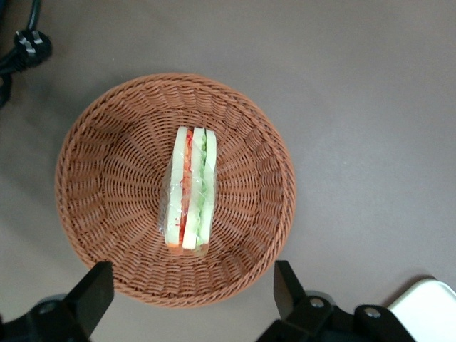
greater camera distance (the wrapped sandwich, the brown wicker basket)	The brown wicker basket
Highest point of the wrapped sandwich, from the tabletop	12.1 cm
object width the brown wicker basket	28.9 cm
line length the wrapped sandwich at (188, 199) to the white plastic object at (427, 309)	40.4 cm
